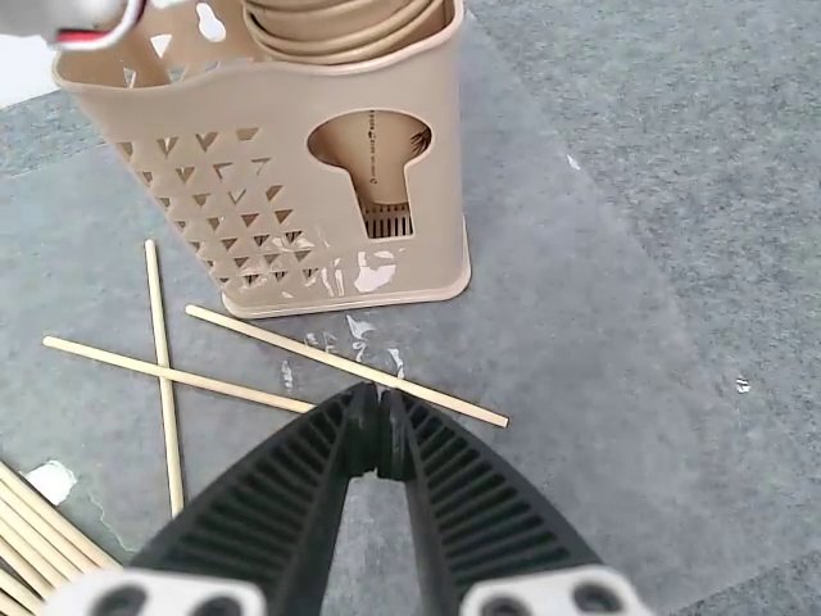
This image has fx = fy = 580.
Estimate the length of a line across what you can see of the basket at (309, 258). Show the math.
Actual span ≈ 13.6 cm
Edge pixels: (126, 161), (461, 154)
Span in pixels = sqrt((461 - 126)^2 + (161 - 154)^2) = 335 px
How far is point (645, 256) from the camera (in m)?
0.331
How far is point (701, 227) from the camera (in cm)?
33.7
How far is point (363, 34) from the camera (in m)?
0.191
